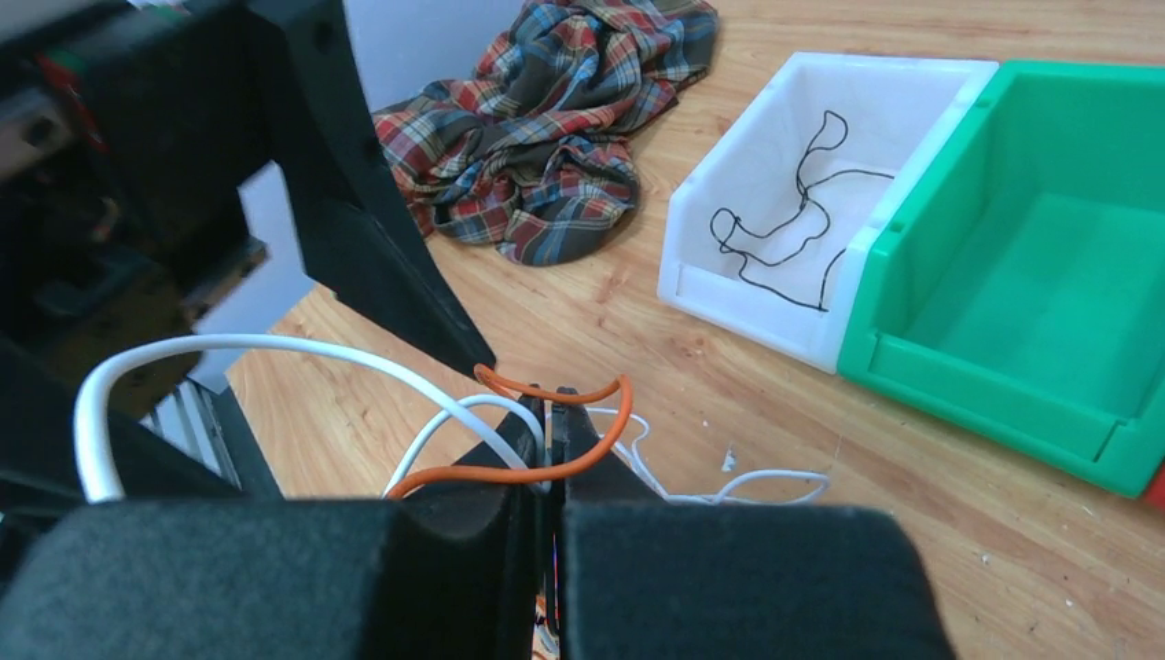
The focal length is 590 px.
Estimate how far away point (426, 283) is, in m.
0.179
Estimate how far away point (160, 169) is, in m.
0.131
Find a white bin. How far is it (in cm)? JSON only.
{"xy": [900, 99], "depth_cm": 34.9}
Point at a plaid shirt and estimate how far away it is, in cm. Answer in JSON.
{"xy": [507, 151], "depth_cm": 49.6}
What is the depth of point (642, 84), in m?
0.522
